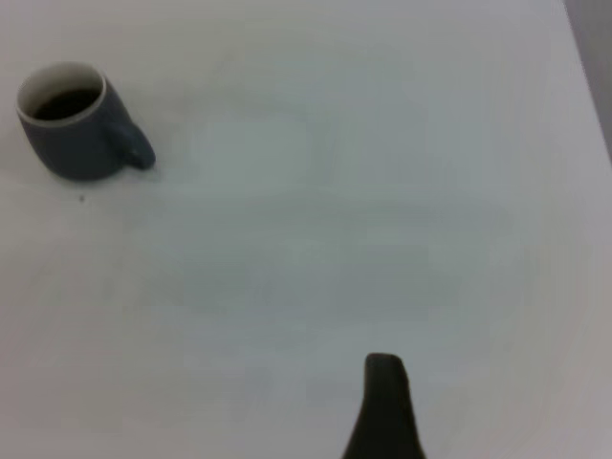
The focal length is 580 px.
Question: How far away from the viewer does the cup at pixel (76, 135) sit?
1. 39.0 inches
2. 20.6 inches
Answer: 2

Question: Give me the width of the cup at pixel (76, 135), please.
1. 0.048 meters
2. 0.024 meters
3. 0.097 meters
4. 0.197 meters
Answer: 3

